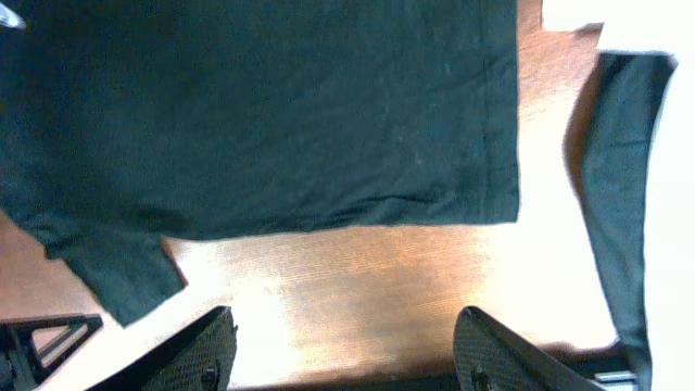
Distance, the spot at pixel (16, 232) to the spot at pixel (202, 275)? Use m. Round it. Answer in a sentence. I get 0.25m.
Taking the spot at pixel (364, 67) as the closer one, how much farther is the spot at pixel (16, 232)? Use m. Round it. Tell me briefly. 0.15m more distance.
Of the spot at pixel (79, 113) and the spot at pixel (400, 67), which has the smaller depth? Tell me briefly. The spot at pixel (400, 67), it seems.
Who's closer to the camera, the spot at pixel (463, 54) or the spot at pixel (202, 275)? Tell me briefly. The spot at pixel (463, 54), by the look of it.
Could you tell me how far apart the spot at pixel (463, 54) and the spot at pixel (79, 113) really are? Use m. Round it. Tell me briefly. Straight line: 0.37m.
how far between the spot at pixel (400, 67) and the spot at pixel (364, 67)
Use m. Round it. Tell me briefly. approx 0.03m
